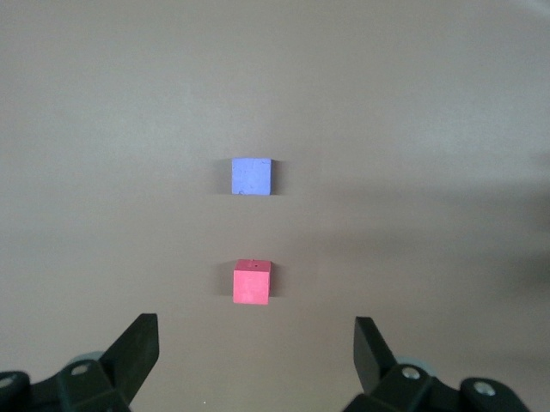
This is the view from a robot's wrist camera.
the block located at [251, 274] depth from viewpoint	0.563m
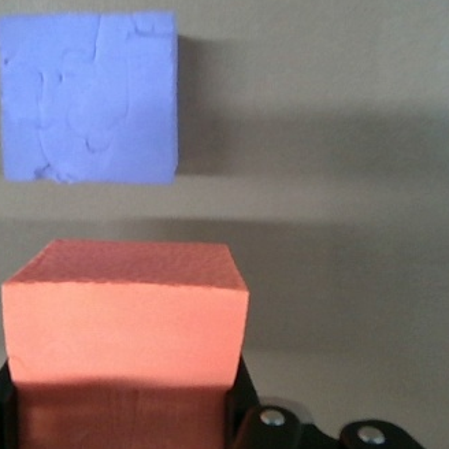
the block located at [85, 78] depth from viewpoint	0.182m
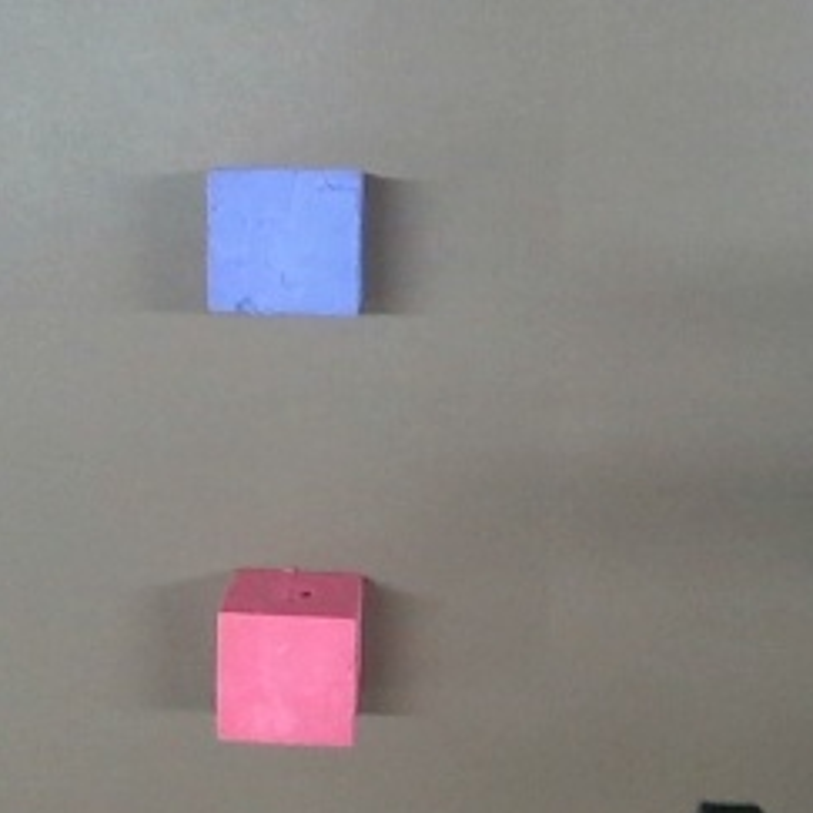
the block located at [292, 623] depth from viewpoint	0.557m
